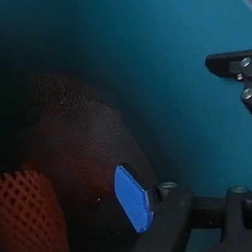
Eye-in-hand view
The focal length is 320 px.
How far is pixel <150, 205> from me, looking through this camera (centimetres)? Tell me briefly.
I'd estimate 9.8 centimeters.
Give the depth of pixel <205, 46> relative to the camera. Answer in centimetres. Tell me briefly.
Estimated at 21.6 centimeters.
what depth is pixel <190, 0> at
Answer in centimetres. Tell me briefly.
Close to 20.8 centimeters.
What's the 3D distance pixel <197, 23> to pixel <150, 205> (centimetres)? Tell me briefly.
About 15.4 centimeters, straight-line.
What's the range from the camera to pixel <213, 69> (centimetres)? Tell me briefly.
It's roughly 20.9 centimeters from the lens.
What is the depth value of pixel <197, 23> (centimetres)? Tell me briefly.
21.2 centimeters.
